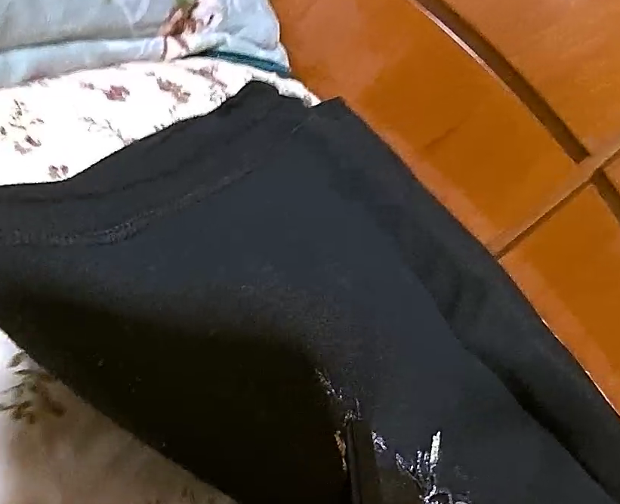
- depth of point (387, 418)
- Relative to the camera, point (387, 418) sits at a depth of 16.9 centimetres.
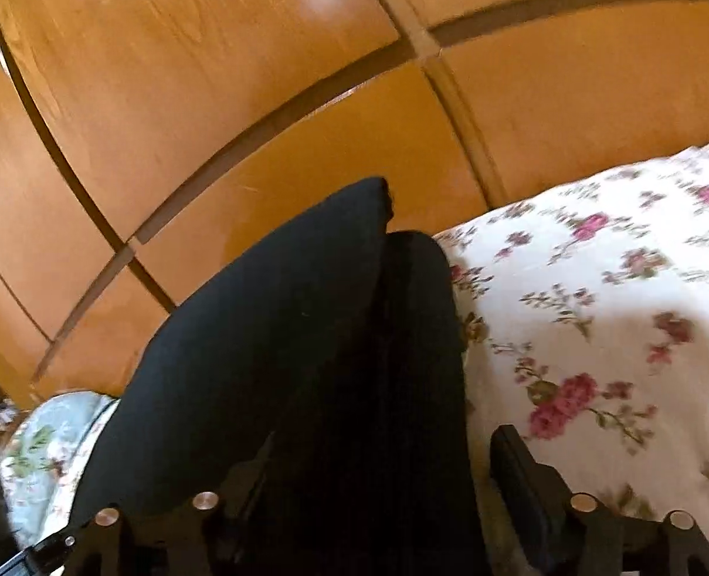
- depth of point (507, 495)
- Relative to the camera, point (507, 495) sits at a depth of 8.3 centimetres.
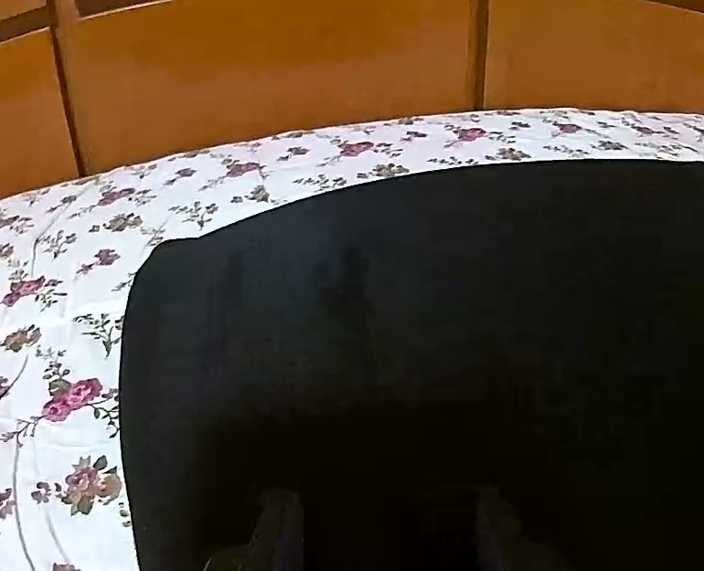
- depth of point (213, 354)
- Relative to the camera, point (213, 354) sits at a depth of 18.6 centimetres.
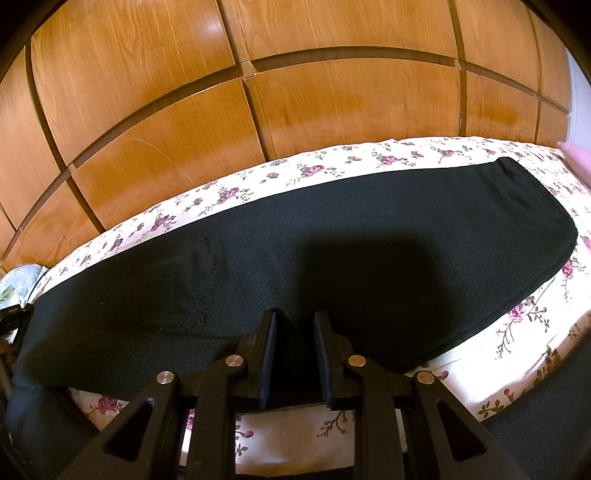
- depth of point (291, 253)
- Relative to the camera, point (291, 253) sits at a depth of 15.2 centimetres.
